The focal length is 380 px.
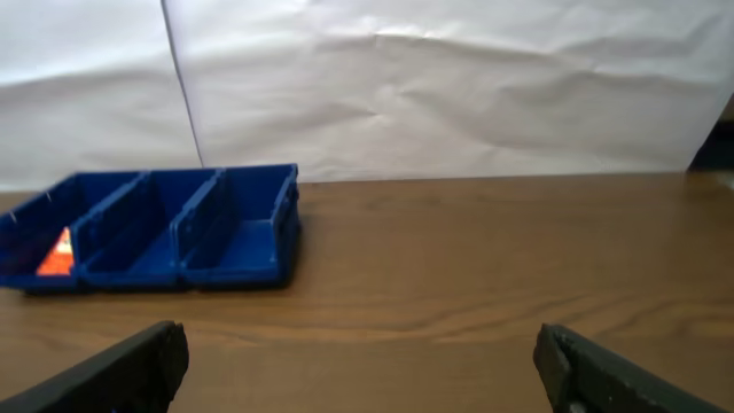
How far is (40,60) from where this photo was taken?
1.769 feet

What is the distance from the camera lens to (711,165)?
0.719 metres

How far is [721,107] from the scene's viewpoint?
1.809 feet

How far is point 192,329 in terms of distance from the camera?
347 millimetres

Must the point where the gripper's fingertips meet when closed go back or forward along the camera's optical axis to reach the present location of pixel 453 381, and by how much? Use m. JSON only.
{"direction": "forward", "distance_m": 0.188}

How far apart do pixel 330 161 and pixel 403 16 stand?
23.4cm

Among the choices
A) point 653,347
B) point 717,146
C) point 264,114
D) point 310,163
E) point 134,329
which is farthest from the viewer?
point 717,146

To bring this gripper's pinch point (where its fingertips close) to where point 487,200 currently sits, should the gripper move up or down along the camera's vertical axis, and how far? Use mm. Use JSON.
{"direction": "up", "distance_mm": 45}

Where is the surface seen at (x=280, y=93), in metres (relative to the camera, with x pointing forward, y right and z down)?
(0.554, -0.125, -0.172)

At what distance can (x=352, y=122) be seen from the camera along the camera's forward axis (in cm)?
57.3

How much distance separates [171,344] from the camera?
3.52 inches

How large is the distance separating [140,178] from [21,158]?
329mm

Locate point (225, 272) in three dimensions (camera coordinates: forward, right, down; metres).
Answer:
(0.368, -0.137, 0.061)

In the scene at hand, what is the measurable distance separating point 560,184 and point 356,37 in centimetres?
38.0

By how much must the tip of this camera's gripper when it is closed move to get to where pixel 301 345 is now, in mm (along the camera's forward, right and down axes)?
(226, -56, 87)

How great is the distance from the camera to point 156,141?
1.939ft

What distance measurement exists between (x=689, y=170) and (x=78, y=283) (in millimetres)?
862

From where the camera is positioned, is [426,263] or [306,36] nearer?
[426,263]

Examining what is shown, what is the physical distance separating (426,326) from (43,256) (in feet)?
1.421

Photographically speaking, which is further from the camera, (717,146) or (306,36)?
(717,146)

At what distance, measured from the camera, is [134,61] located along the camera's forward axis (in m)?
0.535

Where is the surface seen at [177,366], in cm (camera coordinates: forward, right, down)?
(9.3, -4.7, 3.9)

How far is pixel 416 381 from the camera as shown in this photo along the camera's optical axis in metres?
0.290

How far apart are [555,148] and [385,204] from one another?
286 mm

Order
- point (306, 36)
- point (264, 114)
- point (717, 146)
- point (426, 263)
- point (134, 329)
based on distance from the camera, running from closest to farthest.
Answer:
point (134, 329)
point (426, 263)
point (306, 36)
point (264, 114)
point (717, 146)

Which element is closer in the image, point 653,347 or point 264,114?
point 653,347

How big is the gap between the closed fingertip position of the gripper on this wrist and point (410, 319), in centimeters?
26.1
